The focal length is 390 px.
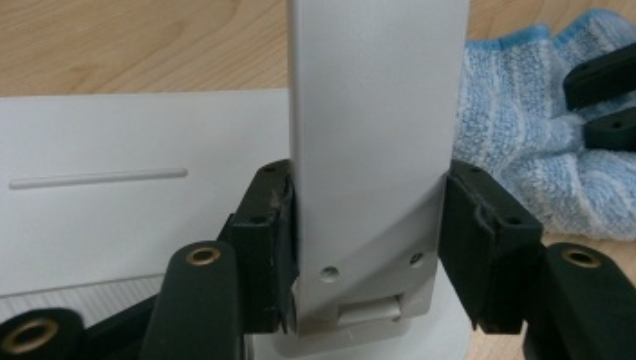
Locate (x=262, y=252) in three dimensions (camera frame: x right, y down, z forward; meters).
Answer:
(-0.010, 0.013, 0.074)

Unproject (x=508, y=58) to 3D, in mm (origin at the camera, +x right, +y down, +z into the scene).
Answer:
(96, -61, 192)

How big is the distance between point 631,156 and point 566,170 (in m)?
0.032

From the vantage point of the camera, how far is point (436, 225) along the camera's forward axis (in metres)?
0.094

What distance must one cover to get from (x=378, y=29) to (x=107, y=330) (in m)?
0.069

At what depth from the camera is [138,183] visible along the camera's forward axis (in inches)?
6.14

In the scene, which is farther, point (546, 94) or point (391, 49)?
point (546, 94)

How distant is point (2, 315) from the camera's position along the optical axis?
0.130 m

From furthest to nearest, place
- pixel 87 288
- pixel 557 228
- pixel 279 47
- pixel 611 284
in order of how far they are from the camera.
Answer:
1. pixel 279 47
2. pixel 557 228
3. pixel 87 288
4. pixel 611 284

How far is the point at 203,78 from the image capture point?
18.3 cm

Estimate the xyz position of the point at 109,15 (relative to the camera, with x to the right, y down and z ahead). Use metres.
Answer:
(-0.101, -0.079, 0.189)

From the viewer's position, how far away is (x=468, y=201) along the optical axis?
8.1cm

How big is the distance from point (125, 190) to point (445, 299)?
5.17 inches

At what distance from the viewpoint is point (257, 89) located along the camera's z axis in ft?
0.607

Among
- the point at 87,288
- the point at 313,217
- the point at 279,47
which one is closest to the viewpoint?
the point at 313,217

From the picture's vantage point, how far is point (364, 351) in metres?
0.123

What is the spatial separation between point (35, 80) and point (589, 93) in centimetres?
24.9

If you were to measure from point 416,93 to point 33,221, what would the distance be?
0.142 meters

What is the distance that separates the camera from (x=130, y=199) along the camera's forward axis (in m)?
0.153

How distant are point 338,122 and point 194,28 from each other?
0.482 ft

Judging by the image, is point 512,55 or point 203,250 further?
point 512,55

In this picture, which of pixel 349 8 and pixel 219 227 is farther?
pixel 219 227

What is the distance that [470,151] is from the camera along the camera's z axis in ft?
0.572
